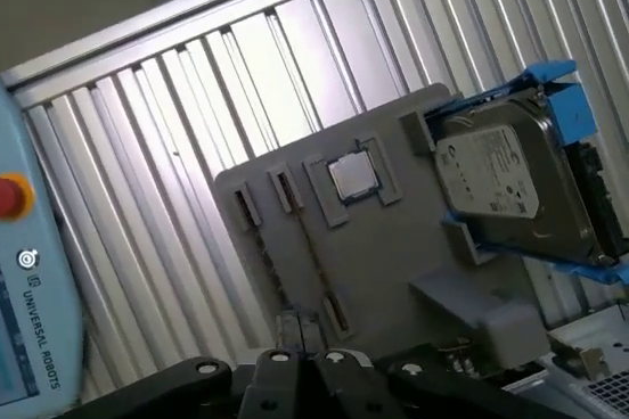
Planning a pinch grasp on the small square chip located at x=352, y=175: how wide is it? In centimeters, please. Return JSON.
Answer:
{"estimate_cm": 3.2}
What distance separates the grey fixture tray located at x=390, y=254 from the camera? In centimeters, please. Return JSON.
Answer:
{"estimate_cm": 37.3}
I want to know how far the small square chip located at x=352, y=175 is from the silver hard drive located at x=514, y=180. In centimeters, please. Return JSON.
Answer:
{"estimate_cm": 12.1}
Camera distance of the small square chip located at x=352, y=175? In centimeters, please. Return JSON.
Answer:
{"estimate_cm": 35.8}
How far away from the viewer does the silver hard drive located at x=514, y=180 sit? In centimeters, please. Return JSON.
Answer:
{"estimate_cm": 26.8}
